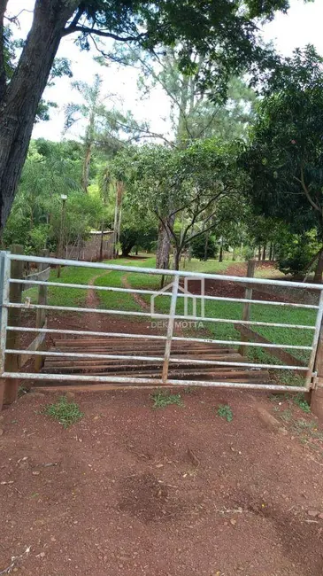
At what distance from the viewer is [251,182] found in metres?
9.32

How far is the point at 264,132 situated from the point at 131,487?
8.42 meters

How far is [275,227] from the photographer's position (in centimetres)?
1176

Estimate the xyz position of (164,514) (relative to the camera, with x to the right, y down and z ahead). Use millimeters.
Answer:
(16, 1352, 2184)

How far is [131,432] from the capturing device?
300 centimetres

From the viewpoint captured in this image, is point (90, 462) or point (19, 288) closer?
point (90, 462)

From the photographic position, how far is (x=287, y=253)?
16062 millimetres

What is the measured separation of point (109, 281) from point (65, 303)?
5514 millimetres

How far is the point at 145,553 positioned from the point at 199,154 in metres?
8.75

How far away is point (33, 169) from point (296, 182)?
927 centimetres

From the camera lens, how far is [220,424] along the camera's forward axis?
325 centimetres

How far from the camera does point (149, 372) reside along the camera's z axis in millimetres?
3902

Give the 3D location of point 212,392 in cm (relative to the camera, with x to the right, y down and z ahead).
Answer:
(53, 108, 380)

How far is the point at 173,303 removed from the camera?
3.14 meters

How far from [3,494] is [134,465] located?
0.86 metres

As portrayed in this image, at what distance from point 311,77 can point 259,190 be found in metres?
2.55

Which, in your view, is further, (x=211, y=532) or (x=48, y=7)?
(x=48, y=7)

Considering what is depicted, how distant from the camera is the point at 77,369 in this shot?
150 inches

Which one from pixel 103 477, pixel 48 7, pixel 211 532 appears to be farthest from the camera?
pixel 48 7

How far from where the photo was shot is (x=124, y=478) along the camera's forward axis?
2.48 m

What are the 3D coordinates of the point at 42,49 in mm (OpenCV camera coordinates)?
(-1472, -2961, 4535)

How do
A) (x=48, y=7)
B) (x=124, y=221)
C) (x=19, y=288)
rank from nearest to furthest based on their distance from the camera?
(x=19, y=288)
(x=48, y=7)
(x=124, y=221)
